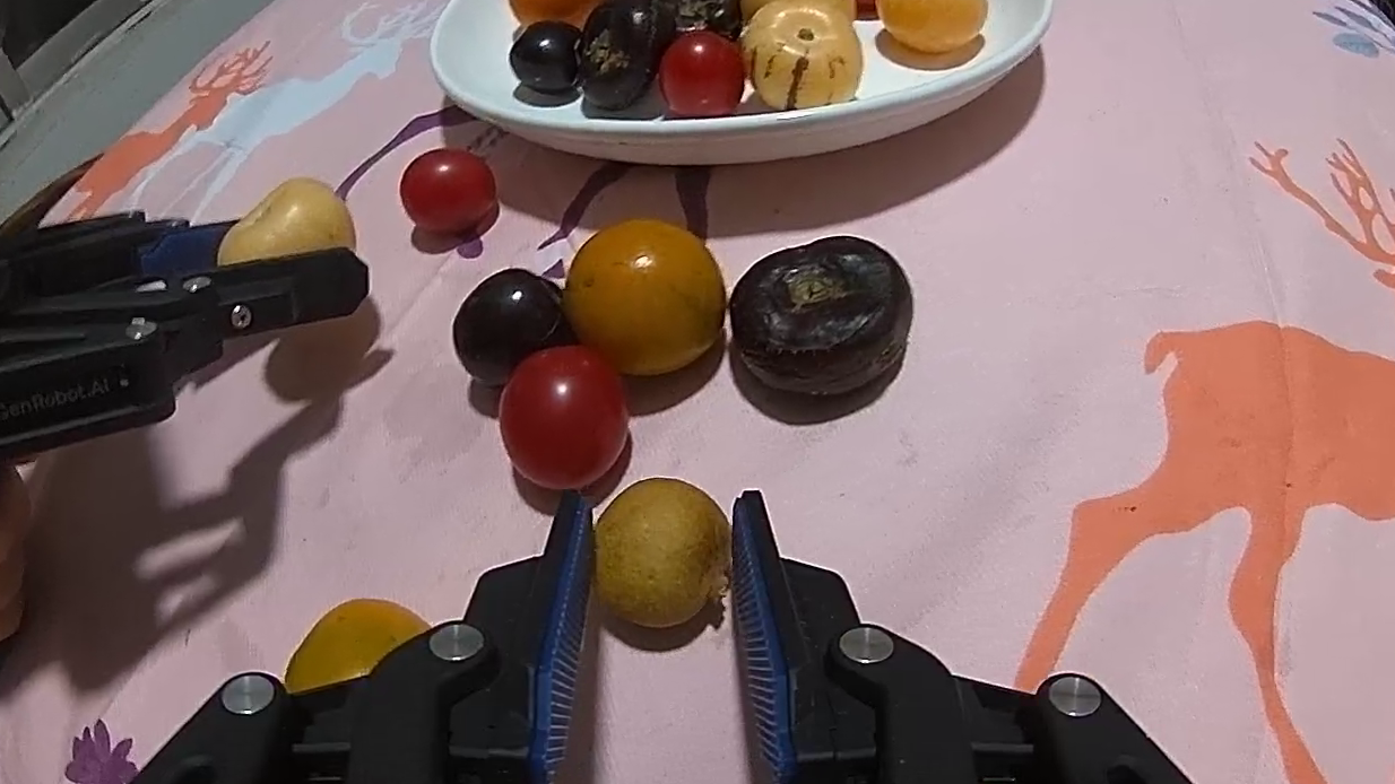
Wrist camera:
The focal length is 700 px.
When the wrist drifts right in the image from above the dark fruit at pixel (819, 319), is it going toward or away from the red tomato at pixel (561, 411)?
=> away from
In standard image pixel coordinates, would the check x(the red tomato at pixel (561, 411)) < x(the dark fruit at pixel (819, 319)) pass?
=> yes
